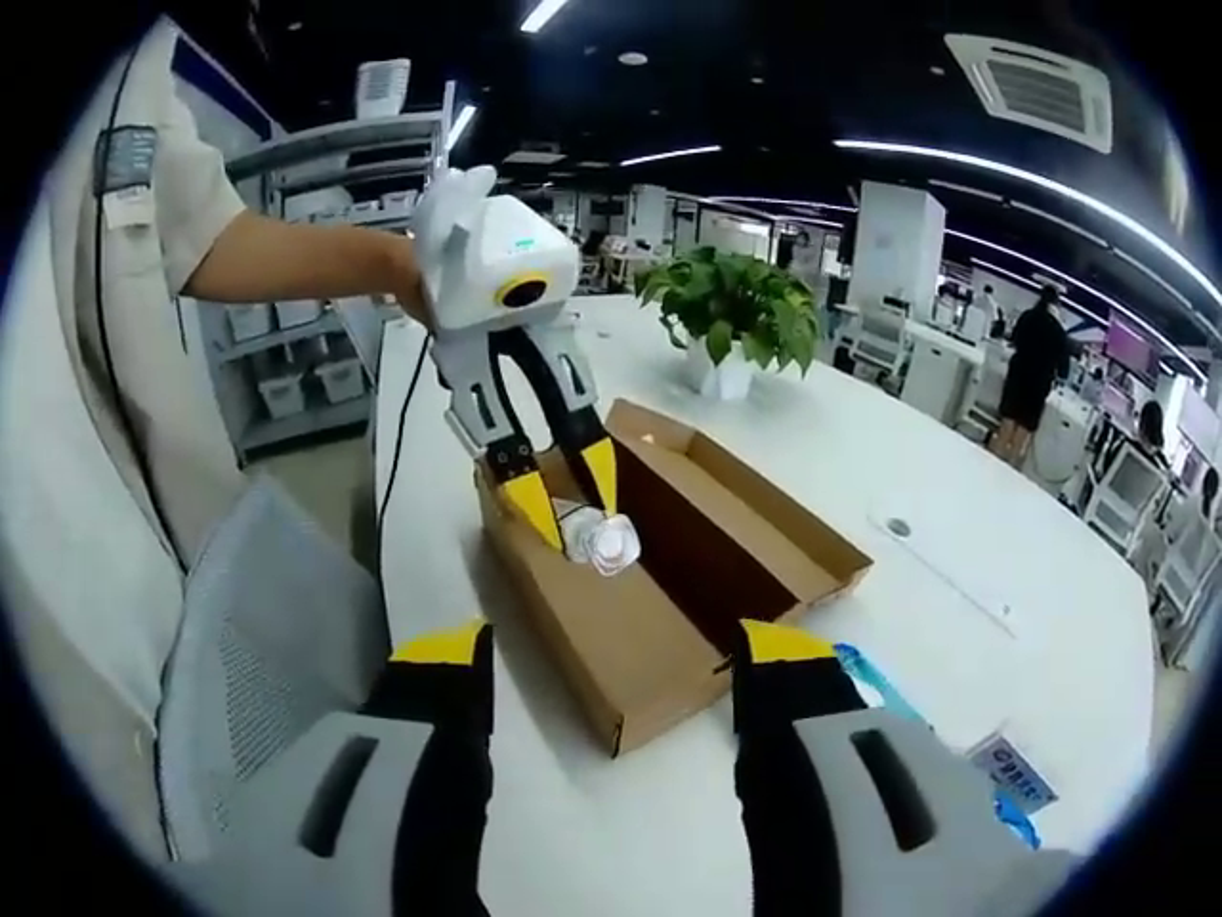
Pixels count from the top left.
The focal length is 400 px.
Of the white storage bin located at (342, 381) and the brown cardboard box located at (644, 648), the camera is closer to the brown cardboard box.
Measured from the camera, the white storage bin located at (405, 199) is 102.2 inches away.
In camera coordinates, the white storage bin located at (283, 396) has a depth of 73.5 inches.
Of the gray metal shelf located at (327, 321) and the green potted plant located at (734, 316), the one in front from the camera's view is the green potted plant.
